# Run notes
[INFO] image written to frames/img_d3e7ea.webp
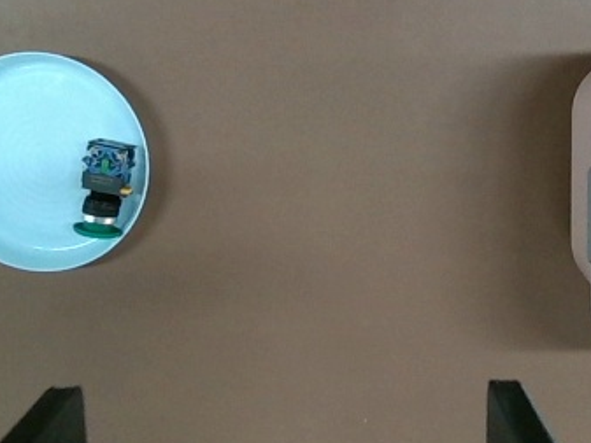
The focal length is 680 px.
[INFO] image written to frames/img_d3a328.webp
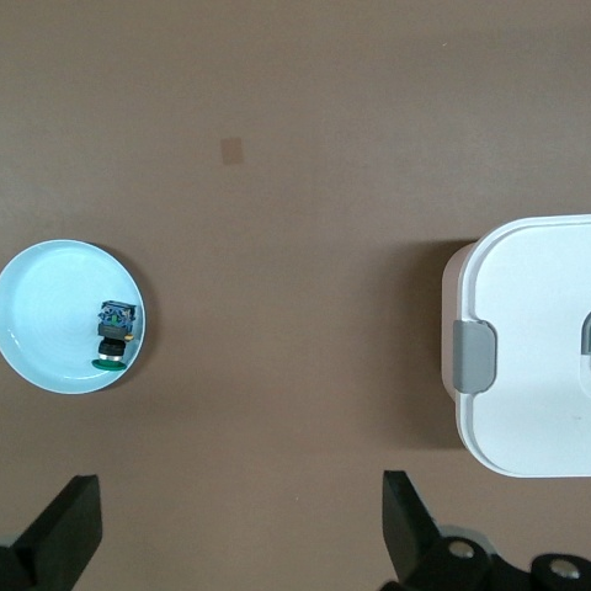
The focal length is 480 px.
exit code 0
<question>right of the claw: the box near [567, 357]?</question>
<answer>yes</answer>
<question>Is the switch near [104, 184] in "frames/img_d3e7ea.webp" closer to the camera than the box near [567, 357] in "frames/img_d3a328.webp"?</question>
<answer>no</answer>
